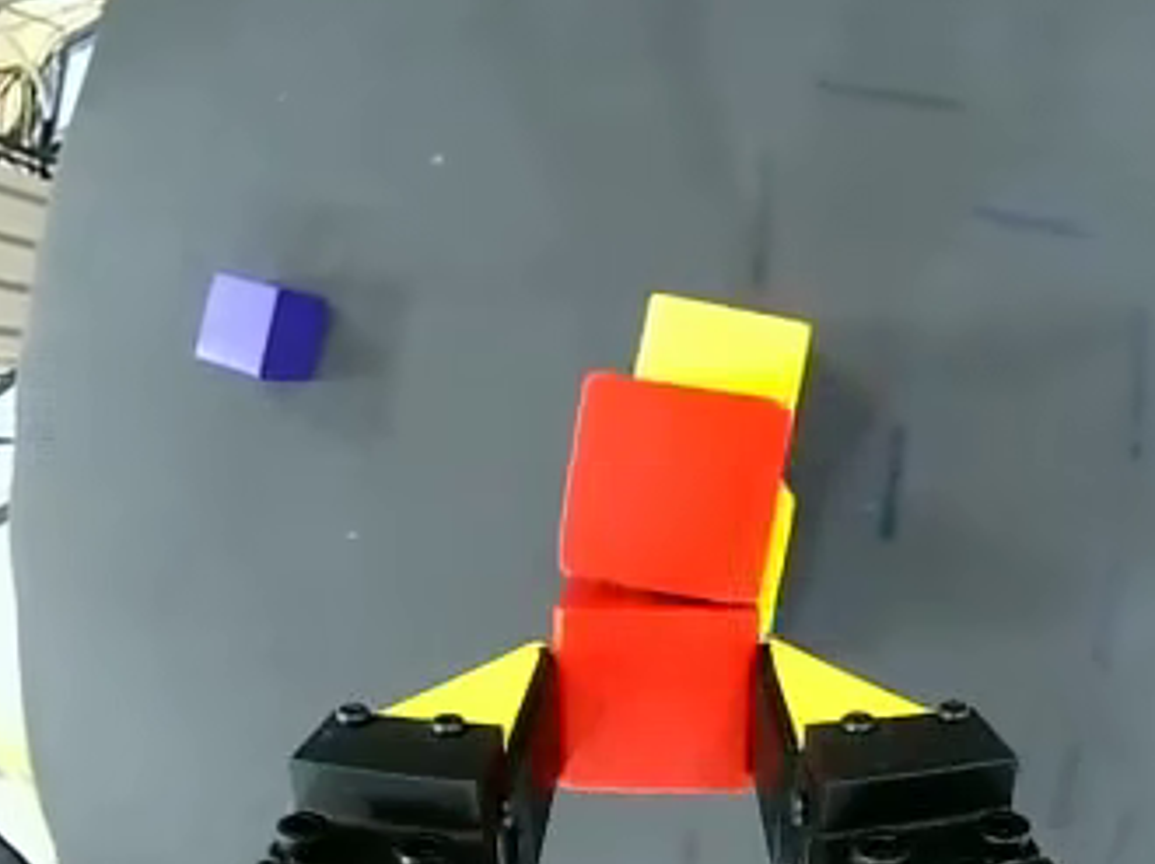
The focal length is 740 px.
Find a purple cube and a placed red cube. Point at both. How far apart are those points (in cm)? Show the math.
Purple cube: pixel (264, 330), depth ≈ 20.3 cm
Placed red cube: pixel (677, 463), depth ≈ 10.2 cm
Gap across the image ≈ 13.0 cm
Depth gap = 20.3 − 10.2 = 10.1 cm
Total distance = √(gap across the image² + depth gap²) = √(13.0² + 10.1²) = 16.5 cm
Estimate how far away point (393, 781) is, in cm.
6.7
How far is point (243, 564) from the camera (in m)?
0.23
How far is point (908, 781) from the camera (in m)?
0.07
